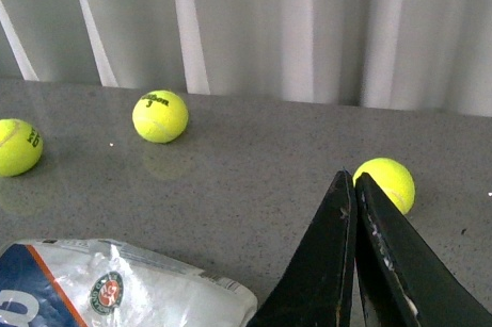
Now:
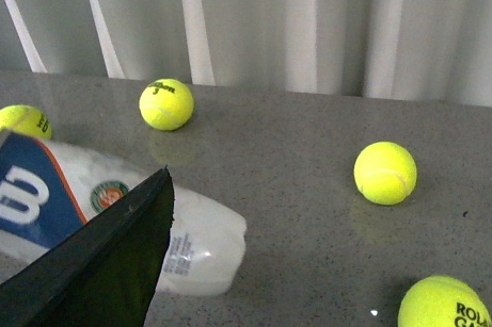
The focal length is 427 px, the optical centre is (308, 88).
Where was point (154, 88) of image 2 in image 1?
[147, 101]
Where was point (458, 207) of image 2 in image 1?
[456, 224]
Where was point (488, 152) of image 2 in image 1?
[487, 165]
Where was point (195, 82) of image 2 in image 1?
[190, 91]
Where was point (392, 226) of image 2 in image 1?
hidden
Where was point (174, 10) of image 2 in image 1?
[168, 17]
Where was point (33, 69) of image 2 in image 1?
[25, 77]
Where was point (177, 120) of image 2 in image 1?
[171, 133]
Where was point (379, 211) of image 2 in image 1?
hidden
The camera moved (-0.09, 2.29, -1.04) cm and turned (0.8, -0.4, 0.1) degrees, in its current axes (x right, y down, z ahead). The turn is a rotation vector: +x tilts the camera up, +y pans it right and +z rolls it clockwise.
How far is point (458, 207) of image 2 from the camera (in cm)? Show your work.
In image 1: (456, 224)
Lens distortion: small
With the camera's turn undone = (456, 224) rotated by (-0.8, 0.4, -0.1) degrees = (460, 231)
Disparity in y = 231 - 207 = 24 px
Pixels from centre = 231 - 88 = 143 px
Depth = (focal length * move down - pixels from centre * move ahead) / disparity = (427 * 2.29 - 143 * (-1.04)) / 24 = (977.83 - (-148.72)) / 24 = 1126.55 / 24 = 46.9 cm
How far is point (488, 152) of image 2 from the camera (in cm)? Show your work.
In image 1: (487, 165)
Lens distortion: small
With the camera's turn undone = (487, 165) rotated by (-0.8, 0.4, -0.1) degrees = (491, 171)
Disparity in y = 171 - 152 = 19 px
Pixels from centre = 171 - 88 = 83 px
Depth = (focal length * move down - pixels from centre * move ahead) / disparity = (427 * 2.29 - 83 * (-1.04)) / 19 = (977.83 - (-86.32)) / 19 = 1064.15 / 19 = 56.0 cm
